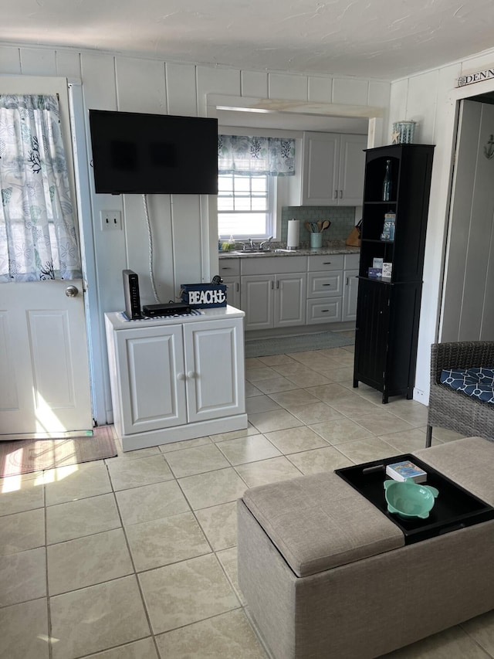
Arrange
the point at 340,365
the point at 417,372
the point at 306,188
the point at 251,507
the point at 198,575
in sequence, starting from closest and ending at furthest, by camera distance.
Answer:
the point at 251,507 < the point at 198,575 < the point at 417,372 < the point at 340,365 < the point at 306,188

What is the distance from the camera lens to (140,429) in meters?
3.04

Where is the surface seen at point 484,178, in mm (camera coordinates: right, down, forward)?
(1585, -1005, 3393)

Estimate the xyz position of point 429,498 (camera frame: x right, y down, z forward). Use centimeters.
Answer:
(61, 57, 170)

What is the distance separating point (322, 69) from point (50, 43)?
1729 mm

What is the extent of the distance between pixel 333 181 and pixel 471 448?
4167 mm

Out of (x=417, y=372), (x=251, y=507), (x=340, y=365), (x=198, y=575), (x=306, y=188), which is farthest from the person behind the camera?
(x=306, y=188)

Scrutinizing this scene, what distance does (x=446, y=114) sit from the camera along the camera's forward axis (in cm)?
331

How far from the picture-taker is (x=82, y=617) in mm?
1798

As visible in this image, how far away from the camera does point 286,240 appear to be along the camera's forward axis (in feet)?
19.4

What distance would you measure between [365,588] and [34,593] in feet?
4.10

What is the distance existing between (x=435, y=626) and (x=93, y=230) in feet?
8.77

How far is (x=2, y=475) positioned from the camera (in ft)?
9.06

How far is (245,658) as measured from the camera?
1629 mm

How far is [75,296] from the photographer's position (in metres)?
3.03

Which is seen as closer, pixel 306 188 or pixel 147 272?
pixel 147 272

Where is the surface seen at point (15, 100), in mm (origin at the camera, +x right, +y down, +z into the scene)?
(-1261, -1247, 2762)

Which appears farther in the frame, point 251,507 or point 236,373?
point 236,373

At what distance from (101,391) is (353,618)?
7.55 ft

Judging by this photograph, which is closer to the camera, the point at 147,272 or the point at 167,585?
the point at 167,585

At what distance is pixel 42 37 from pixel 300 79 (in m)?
1.67

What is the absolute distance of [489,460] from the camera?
6.29 ft

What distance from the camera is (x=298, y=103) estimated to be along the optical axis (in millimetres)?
3514
